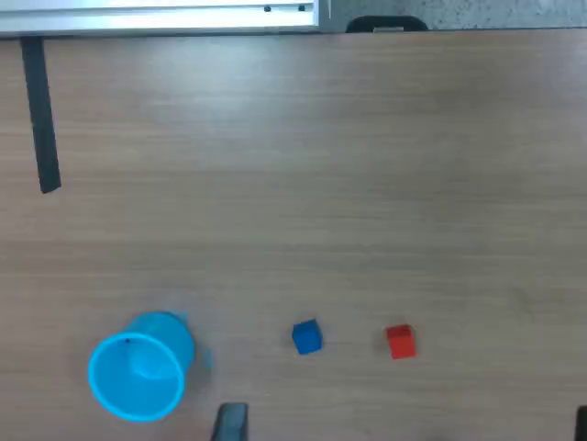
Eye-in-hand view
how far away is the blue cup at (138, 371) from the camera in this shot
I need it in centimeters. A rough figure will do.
Close to 64 centimeters.
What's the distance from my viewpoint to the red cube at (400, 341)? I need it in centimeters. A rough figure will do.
Roughly 59 centimeters.
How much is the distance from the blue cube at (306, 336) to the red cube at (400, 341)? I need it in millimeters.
They're about 98 millimeters apart.
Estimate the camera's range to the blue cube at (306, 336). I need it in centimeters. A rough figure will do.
Roughly 60 centimeters from the viewpoint.
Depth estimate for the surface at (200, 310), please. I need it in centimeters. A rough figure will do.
63 centimeters.
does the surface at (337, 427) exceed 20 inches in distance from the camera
yes
